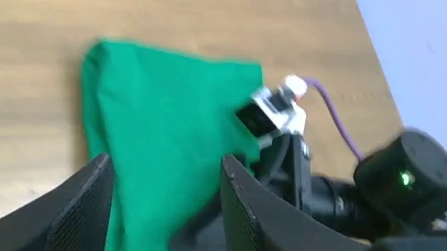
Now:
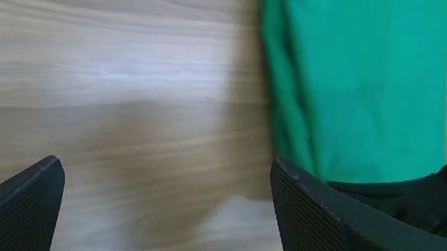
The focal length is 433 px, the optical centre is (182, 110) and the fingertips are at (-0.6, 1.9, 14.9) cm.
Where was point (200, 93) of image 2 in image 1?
[19, 187]
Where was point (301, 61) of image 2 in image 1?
[109, 140]
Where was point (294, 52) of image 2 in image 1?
[105, 134]
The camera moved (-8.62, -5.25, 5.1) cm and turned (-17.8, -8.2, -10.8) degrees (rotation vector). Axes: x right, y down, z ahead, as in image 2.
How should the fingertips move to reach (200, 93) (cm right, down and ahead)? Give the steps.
Same point in image 1: (19, 187)
Lens distortion: small
With the camera's turn undone = (19, 187) rotated by (17.8, 8.2, 10.8) degrees = (88, 26)
Disparity in x = 88 − 200 = -112 px
Pixels from centre = 88 − 182 = -94 px
Depth = (focal length × move right − pixels from centre × move ahead) ÷ disparity = (433 × (-8.62) − (-94) × 5.1) ÷ (-112) = (-3732.46 − (-479.4)) ÷ (-112) = -3253.06 ÷ (-112) = 29.0 cm
Right of the camera = (x − centre x) × depth ÷ focal length = (200 − 182) × 29.0 ÷ 433 = 1.2 cm
Down from the camera = (y − centre y) × depth ÷ focal length = (93 − 110) × 29.0 ÷ 433 = -1.1 cm
Offset = (right, down, depth) − fingertips = (1.2, -1.1, 29.0) − (-0.6, 1.9, 14.9) = (1.8, -3.0, 14.1) cm
Is that point where the fingertips would close? no
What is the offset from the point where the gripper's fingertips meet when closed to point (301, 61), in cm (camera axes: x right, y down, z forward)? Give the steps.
Same point in image 1: (109, 140)
Lens distortion: small
With the camera's turn undone = (109, 140) rotated by (17.8, 8.2, 10.8) degrees = (179, -4)
Disparity in x = 179 − 301 = -122 px
Pixels from centre = 179 − 182 = -3 px
Depth = (focal length × move right − pixels from centre × move ahead) ÷ disparity = (433 × (-8.62) − (-3) × 5.1) ÷ (-122) = (-3732.46 − (-15.3)) ÷ (-122) = -3717.16 ÷ (-122) = 30.5 cm
Right of the camera = (x − centre x) × depth ÷ focal length = (301 − 182) × 30.5 ÷ 433 = 8.4 cm
Down from the camera = (y − centre y) × depth ÷ focal length = (61 − 110) × 30.5 ÷ 433 = -3.5 cm
Offset = (right, down, depth) − fingertips = (8.4, -3.5, 30.5) − (-0.6, 1.9, 14.9) = (9.0, -5.4, 15.6) cm
Is that point where the fingertips would close? no
